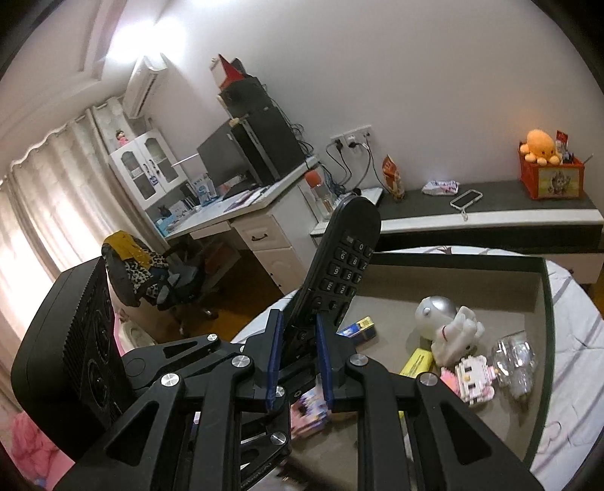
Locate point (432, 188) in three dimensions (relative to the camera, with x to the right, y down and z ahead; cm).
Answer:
(64.4, -33.7, 94.6)

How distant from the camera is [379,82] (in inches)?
31.03

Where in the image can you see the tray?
(547, 302)

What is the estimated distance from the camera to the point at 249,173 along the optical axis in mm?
1487

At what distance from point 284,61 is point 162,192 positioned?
1637 mm

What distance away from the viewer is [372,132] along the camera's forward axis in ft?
3.269

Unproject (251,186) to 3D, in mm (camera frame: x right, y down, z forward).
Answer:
(-266, -420, 1293)

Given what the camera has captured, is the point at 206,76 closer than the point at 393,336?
No

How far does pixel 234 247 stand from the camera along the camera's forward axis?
98.85 inches

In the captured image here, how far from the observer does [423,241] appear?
851 mm

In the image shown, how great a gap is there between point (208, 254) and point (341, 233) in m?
2.328

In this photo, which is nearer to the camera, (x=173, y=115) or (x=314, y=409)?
(x=314, y=409)

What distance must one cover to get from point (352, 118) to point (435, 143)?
431 mm

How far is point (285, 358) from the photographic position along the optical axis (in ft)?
0.384

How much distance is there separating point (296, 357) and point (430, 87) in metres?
1.141

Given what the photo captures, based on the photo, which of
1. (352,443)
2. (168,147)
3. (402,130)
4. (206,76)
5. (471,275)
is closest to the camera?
(352,443)

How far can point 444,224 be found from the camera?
0.758 m

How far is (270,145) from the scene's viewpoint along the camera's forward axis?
104.4 cm
